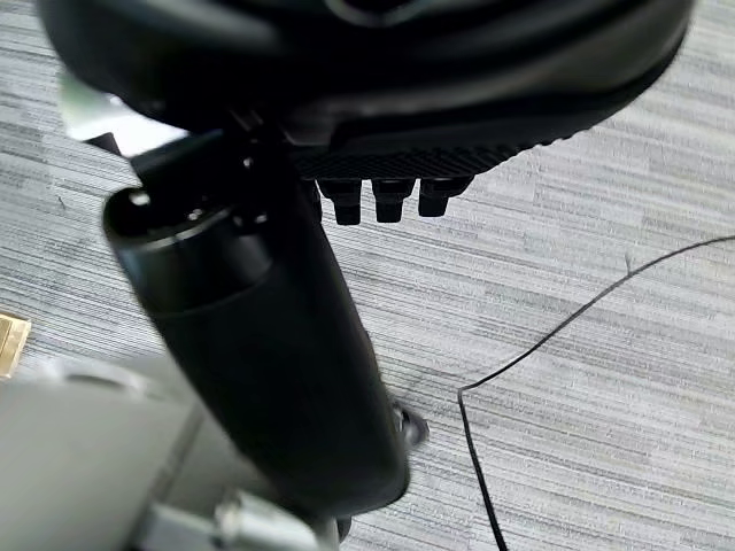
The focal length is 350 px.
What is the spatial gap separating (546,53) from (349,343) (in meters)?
0.052

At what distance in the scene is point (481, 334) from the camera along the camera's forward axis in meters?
0.619

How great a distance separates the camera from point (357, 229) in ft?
2.147

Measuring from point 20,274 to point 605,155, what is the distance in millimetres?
1145

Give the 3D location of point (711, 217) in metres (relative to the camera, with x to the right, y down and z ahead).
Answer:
(0.630, -0.128, 0.633)

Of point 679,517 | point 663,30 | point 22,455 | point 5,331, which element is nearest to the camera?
point 663,30

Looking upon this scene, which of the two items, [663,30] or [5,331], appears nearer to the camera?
[663,30]

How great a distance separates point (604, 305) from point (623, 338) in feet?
0.204

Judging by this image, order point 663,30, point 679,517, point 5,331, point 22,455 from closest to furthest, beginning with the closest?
1. point 663,30
2. point 22,455
3. point 679,517
4. point 5,331

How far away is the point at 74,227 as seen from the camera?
67.5 centimetres

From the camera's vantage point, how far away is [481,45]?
1.62 inches

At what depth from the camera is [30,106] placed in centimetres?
73.7

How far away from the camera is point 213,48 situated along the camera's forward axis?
0.041 meters

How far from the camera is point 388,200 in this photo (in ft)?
0.451

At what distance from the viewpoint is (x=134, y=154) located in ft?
0.150

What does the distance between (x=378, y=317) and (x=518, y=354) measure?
0.835 feet

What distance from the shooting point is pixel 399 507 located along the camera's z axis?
57.4 cm

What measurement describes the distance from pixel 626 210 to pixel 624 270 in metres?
0.115

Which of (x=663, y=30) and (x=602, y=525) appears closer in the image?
(x=663, y=30)

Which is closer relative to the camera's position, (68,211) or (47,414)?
(47,414)

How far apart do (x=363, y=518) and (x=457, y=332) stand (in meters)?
0.347

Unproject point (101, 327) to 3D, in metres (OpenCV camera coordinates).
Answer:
(-0.488, 0.074, 0.635)

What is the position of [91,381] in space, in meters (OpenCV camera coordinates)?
(-0.101, 0.034, 0.126)
